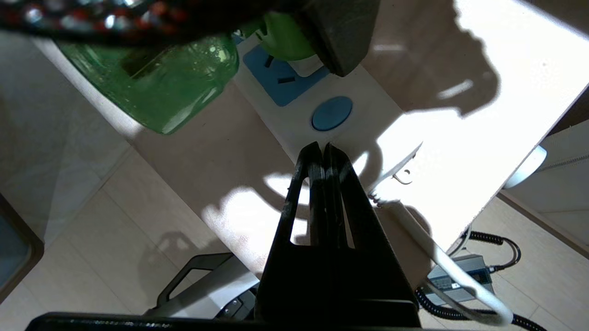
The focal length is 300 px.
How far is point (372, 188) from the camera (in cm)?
13.3
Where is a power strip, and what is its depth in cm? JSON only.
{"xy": [363, 123], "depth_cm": 13.2}
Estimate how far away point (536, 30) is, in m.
0.141
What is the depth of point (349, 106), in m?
0.134
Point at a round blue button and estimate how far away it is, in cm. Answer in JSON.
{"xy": [331, 113], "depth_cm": 13.5}
